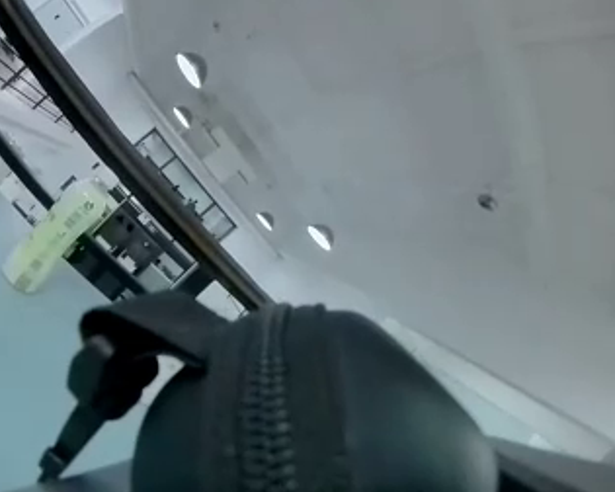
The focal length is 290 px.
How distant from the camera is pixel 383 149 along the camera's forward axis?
4.186 metres

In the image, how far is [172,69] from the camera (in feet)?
18.425

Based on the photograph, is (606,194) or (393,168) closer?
(606,194)

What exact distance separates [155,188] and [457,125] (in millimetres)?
3252

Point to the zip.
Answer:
(272,459)

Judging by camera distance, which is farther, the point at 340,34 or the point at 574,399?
the point at 340,34

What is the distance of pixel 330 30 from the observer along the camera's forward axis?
3.319 meters

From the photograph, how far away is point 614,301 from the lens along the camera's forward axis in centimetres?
231.3

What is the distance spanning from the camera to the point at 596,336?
2.271 metres

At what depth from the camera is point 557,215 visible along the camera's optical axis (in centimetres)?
250.8

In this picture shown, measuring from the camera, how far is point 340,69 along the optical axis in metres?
3.697

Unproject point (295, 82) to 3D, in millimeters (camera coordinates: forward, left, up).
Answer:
(4484, 230, 2577)

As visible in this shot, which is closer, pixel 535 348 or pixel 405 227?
pixel 535 348

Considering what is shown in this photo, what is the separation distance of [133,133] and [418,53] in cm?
701.5

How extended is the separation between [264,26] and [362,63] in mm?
1674

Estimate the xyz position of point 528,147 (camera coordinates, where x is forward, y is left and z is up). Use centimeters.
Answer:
(238.6, -210.3, 105.4)

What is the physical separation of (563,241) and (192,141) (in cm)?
737.3

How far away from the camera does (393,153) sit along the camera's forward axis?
4098 mm
